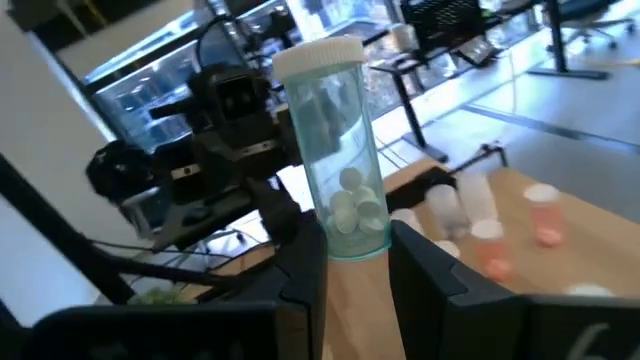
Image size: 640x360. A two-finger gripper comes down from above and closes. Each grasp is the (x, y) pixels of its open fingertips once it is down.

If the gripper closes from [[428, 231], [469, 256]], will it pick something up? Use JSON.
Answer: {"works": false, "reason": "finger_hits_object"}

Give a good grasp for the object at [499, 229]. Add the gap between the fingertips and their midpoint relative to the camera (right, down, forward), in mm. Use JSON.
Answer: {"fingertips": [[467, 256], [520, 246]], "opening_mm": 48, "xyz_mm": [160, 69, 310]}

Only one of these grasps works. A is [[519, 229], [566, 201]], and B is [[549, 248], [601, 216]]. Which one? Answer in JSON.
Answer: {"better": "A", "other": "misses"}

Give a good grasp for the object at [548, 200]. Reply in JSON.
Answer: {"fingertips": [[517, 218], [574, 212]]}

